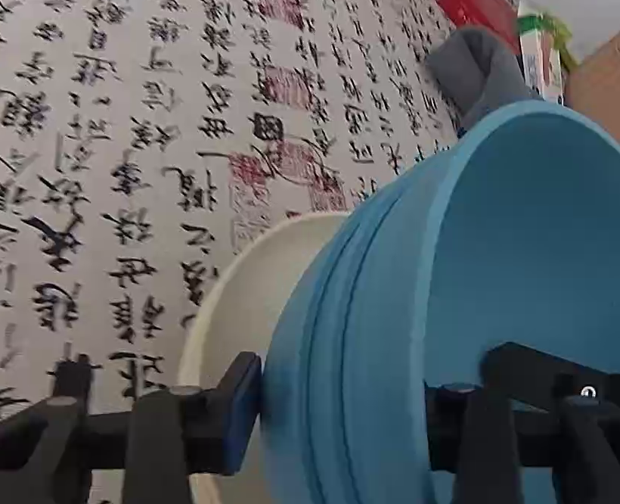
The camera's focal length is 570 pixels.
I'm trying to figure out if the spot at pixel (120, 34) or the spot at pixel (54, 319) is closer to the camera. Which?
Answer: the spot at pixel (54, 319)
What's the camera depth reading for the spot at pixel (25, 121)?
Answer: 24.5 centimeters
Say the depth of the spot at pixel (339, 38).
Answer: 42.1 centimeters
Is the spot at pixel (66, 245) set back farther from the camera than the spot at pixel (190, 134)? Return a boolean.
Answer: false
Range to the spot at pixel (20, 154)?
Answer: 23.7 centimeters
